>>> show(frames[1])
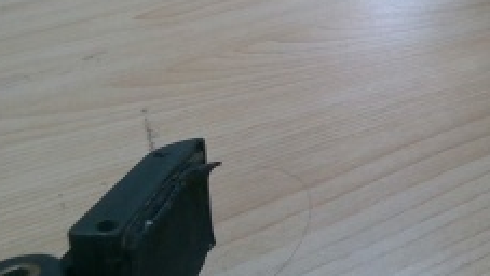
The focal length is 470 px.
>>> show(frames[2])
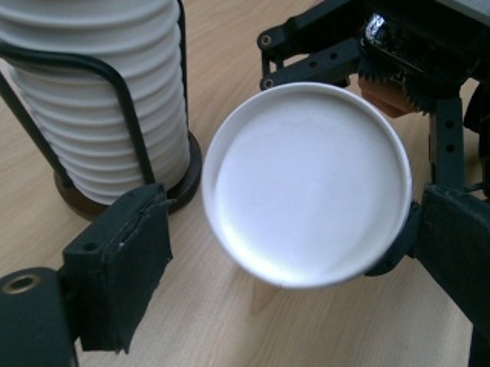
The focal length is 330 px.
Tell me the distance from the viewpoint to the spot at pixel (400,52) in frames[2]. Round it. It's about 13cm away.
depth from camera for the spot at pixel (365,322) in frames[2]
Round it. Around 21cm.
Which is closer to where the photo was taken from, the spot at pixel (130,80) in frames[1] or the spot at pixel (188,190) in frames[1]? Should be the spot at pixel (188,190) in frames[1].
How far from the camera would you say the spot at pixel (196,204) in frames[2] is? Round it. Estimated at 25cm.
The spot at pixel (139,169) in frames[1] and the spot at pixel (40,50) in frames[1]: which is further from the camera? The spot at pixel (40,50) in frames[1] is more distant.
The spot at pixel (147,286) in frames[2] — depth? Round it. Approximately 9cm.
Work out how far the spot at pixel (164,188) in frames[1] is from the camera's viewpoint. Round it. Close to 8cm.
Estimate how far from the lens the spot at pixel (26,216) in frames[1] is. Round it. 23cm from the camera.
